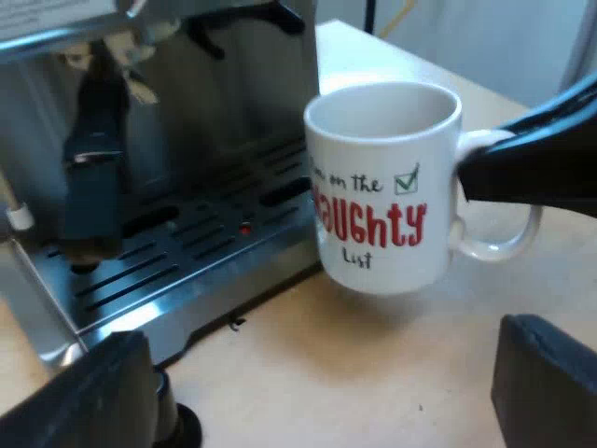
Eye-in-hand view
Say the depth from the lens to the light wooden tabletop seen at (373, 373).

398mm

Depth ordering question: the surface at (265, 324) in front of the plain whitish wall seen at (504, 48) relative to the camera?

yep

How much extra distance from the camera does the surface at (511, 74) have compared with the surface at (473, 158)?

1048mm

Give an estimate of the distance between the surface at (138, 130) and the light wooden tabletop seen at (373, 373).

245mm

